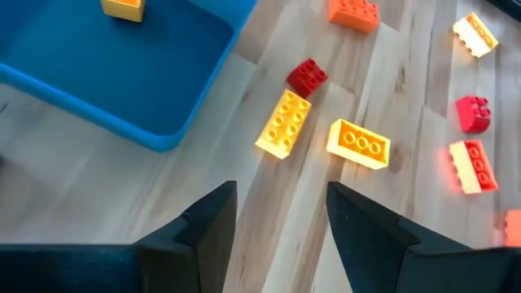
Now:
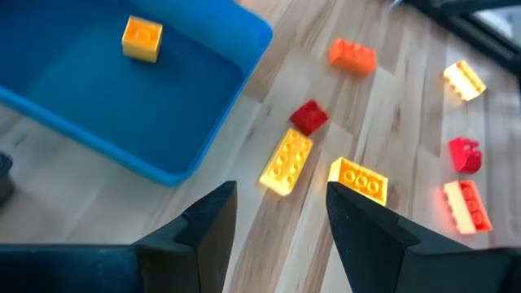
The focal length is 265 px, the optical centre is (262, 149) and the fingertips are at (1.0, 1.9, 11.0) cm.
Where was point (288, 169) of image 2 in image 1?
[285, 132]
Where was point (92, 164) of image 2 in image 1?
[79, 131]
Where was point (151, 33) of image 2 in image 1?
out of view
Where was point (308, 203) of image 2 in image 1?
[308, 166]
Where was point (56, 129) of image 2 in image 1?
[37, 95]
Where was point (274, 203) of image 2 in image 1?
[272, 166]
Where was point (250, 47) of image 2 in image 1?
[239, 3]
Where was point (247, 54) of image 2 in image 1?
[236, 11]
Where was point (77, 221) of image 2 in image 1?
[68, 190]
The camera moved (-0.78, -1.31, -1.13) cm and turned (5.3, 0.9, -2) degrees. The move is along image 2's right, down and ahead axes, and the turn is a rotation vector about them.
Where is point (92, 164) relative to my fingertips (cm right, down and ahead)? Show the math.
Same point in image 1: (79, 131)
Lens distortion: small
Without the rotation = (79, 131) rotated by (-5.3, -0.9, 2) degrees = (74, 149)
Disparity in x = 74 - 92 = -18 px
Pixels from centre = 74 - 262 = -188 px
Depth = (focal length × move right - pixels from centre × move ahead) / disparity = (265 × (-0.78) - (-188) × (-1.13)) / (-18) = (-206.7 - 212.44) / (-18) = -419.14 / (-18) = 23.3 cm
Right of the camera ≈ -15.1 cm
Down from the camera ≈ 1.4 cm
From the fingertips = (right, down, depth) - fingertips = (-15.1, 1.4, 23.3) - (1.0, 1.9, 11.0) = (-16.1, -0.5, 12.3) cm
Between the fingers? no
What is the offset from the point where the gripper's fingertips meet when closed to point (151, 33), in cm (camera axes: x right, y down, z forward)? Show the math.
Same point in image 1: out of view, so can't triangulate
Estimated depth ≈ 26.7 cm
Right of the camera ≈ -11.4 cm
Down from the camera ≈ -11.8 cm
From the fingertips = (right, down, depth) - fingertips = (-11.4, -11.8, 26.7) - (1.0, 1.9, 11.0) = (-12.4, -13.7, 15.7) cm
Between the fingers? no
